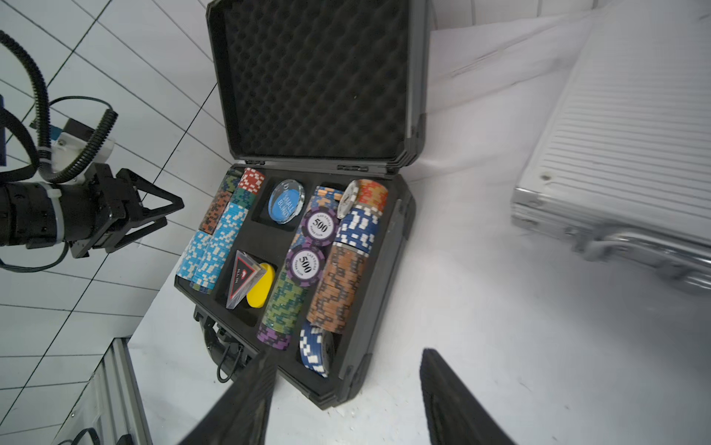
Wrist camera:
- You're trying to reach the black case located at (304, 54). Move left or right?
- left
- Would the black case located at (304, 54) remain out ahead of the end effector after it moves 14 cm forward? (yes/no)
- yes
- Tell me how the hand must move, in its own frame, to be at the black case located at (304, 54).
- left 5.5 cm / up 12.4 cm / forward 30.2 cm
